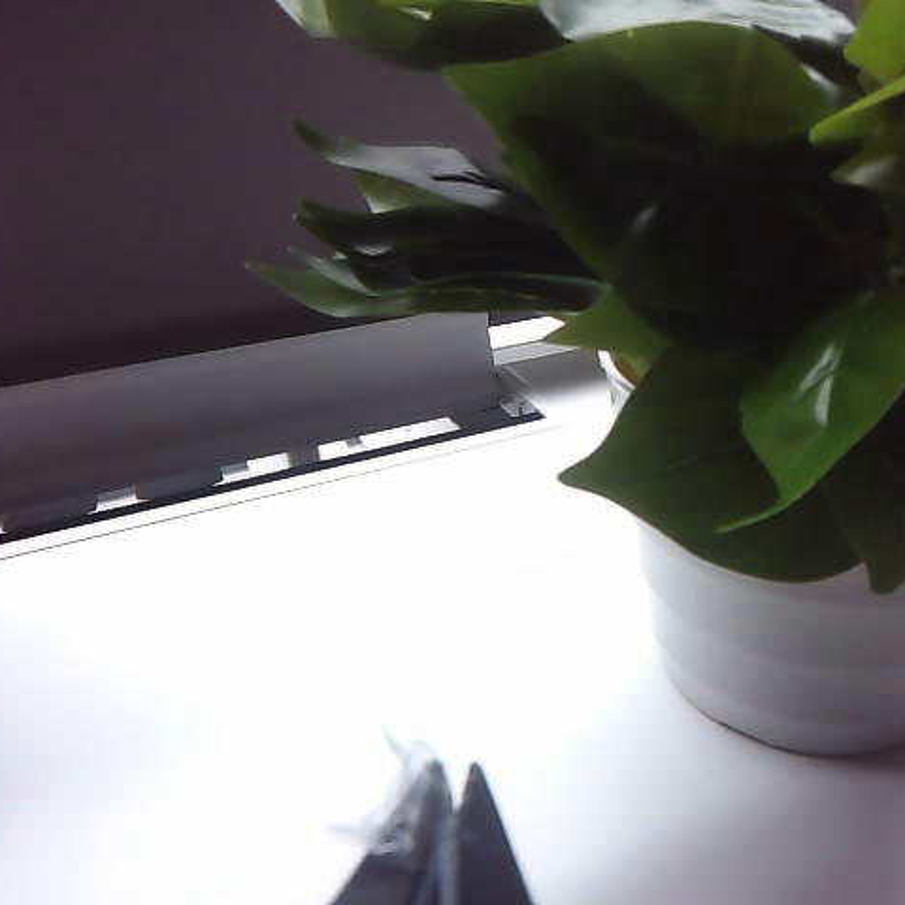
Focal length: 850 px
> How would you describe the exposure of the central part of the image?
The central area is heavily overexposed and appears almost pure white.
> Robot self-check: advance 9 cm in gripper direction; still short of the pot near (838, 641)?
Yep
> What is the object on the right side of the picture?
A green leafy potted plant.
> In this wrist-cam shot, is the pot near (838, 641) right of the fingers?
Yep
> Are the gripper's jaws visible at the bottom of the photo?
Yes, they are visible.
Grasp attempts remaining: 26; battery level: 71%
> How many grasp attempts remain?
26 grasp attempts
